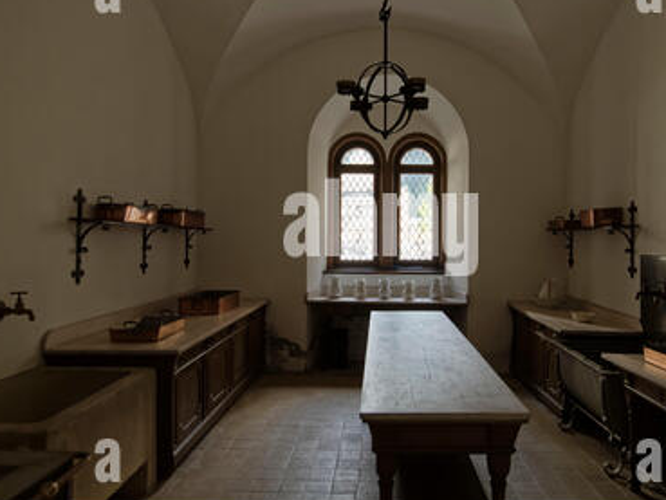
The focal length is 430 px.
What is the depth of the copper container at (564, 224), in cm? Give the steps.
Edges: (546, 227), (580, 223)
Real size ≈ 38.2 cm
Size in pixels = sqrt((580 - 546)^2 + (227 - 223)^2) = 34 px
Distance = focal length * real size / size in pixels = 430 * 38.2 / 34 = 483.1 cm
